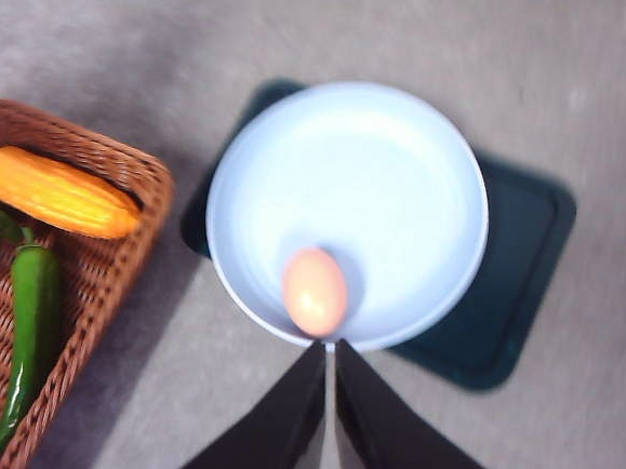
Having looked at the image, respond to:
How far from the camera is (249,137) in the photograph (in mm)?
379

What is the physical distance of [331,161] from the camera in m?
0.386

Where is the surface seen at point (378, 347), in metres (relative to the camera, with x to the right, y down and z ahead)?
(0.043, 0.074, 0.318)

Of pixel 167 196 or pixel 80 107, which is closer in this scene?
pixel 167 196

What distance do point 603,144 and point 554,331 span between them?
0.489ft

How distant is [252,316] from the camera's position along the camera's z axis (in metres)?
0.331

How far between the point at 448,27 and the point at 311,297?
267 mm

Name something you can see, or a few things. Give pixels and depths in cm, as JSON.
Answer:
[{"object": "long green pepper", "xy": [27, 340], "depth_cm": 34.3}]

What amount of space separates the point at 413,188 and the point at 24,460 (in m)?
0.312

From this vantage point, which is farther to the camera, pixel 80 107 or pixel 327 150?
pixel 80 107

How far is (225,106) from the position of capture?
1.410ft

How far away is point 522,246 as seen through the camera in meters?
0.346

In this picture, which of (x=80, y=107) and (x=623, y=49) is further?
(x=80, y=107)

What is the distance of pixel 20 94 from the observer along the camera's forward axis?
0.469 m

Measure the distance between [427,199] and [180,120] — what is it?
0.741ft

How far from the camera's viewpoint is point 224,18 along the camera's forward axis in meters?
0.459

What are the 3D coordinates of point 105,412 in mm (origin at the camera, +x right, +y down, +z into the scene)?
(-151, 129, 362)

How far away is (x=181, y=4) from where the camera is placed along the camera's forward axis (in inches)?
18.61
